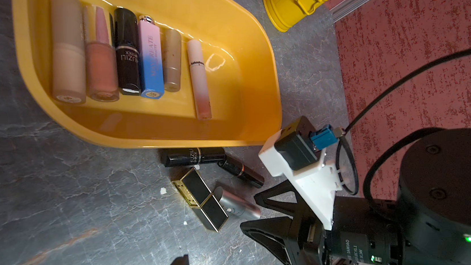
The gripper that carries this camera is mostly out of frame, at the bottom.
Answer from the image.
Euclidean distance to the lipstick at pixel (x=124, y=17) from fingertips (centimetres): 22.8
